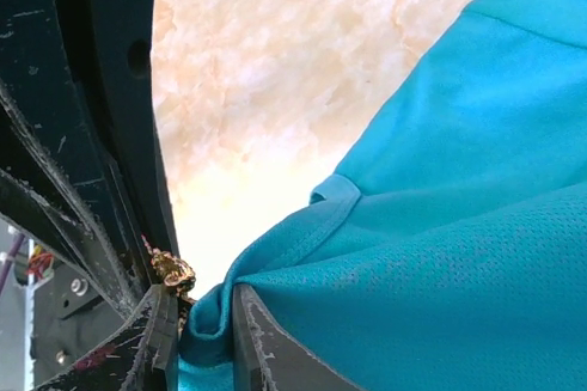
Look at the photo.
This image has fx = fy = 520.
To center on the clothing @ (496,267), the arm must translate right.
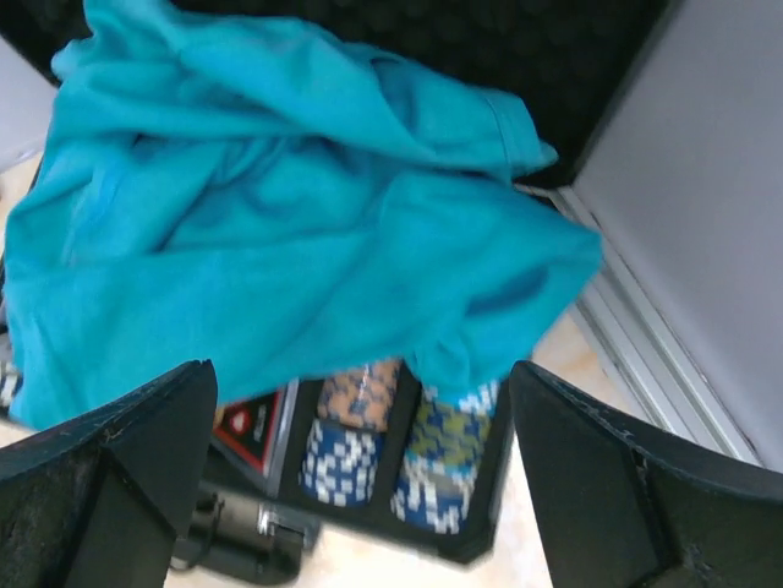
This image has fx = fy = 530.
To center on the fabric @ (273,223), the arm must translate left.
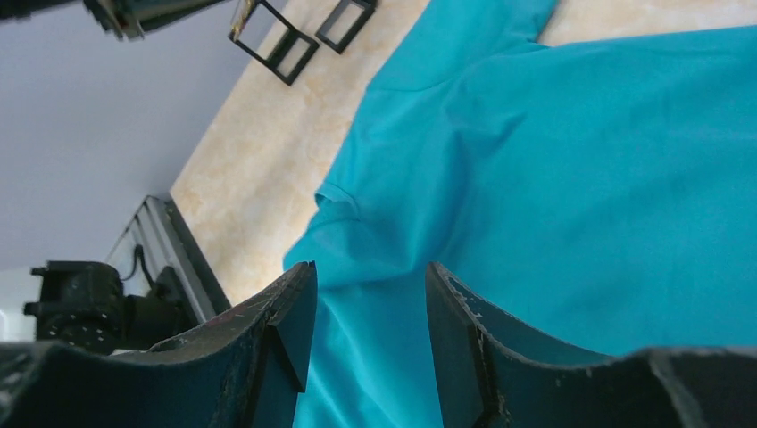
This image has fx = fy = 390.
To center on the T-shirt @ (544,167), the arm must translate right.
